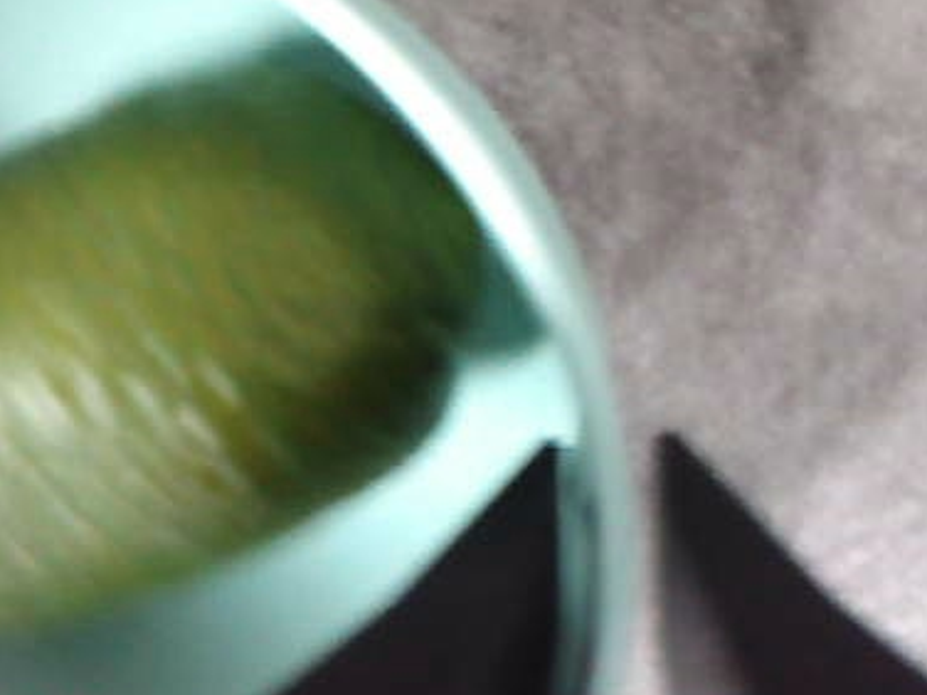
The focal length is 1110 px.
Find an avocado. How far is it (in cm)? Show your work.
Pixel: (151, 333)
Edge pixels: (44, 139), (230, 553)
Apparent size = √((230 − 44)² + (553 − 139)²) = 454 px
Physical size ≈ 4.5 cm
Depth = focal length × physical size / apparent size = 1110 × 4.5 / 454 = 11.0 cm
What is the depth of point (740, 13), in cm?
13.2
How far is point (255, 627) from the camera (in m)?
0.143
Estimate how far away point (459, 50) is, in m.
0.141
